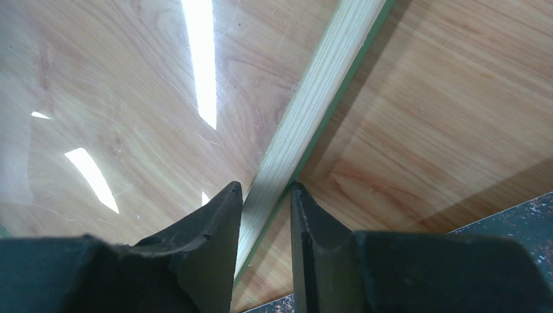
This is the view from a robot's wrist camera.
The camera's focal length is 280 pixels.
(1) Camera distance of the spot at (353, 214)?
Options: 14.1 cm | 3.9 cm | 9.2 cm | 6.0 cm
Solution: 14.1 cm
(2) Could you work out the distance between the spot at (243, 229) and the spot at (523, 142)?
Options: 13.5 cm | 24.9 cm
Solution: 13.5 cm
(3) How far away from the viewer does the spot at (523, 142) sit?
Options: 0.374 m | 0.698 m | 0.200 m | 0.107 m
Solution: 0.107 m
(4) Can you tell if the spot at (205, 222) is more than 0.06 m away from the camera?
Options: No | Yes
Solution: Yes
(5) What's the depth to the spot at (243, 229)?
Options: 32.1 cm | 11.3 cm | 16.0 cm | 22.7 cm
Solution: 16.0 cm
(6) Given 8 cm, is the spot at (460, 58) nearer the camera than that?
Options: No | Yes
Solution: No
